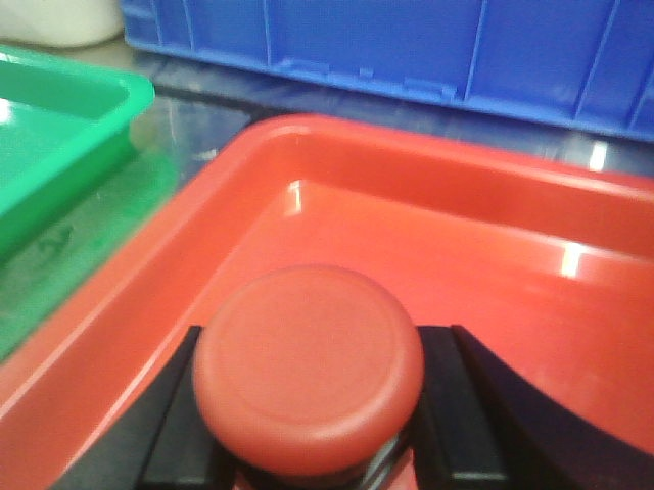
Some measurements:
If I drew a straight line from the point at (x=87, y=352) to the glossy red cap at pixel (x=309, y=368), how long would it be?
Estimated: 121 millimetres.
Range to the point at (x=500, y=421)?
The camera is 84 millimetres from the point at (x=500, y=421).
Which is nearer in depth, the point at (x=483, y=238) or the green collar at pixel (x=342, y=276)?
There isn't a green collar in this view.
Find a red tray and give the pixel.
(x=307, y=204)
